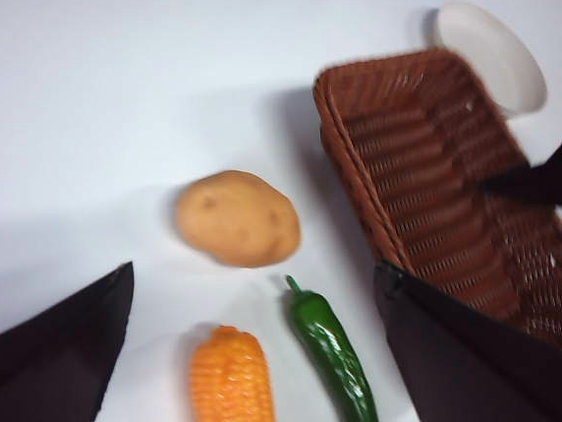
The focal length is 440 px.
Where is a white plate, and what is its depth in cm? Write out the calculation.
Location: (488, 53)
Endpoints: (436, 8), (542, 104)
Size in the image = sqrt((542 - 436)^2 + (104 - 8)^2) = 143 px
True size ≈ 19.6 cm
Depth = focal length * true size / size in the image = 440 * 19.6 / 143 = 60.3 cm
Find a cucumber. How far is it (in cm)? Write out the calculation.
Location: (331, 348)
Endpoints: (312, 360), (348, 339)
Size in the image = sqrt((348 - 312)^2 + (360 - 339)^2) = 42 px
True size ≈ 2.9 cm
Depth = focal length * true size / size in the image = 440 * 2.9 / 42 = 30.4 cm
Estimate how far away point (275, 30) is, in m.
0.490
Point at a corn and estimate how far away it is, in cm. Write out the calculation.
Location: (230, 383)
Endpoints: (189, 373), (268, 373)
Size in the image = 268 - 189 = 79 px
True size ≈ 4.7 cm
Depth = focal length * true size / size in the image = 440 * 4.7 / 79 = 26.2 cm
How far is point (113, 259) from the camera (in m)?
0.311
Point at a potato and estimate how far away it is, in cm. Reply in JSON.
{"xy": [239, 218], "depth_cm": 29.6}
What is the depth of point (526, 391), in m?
0.071
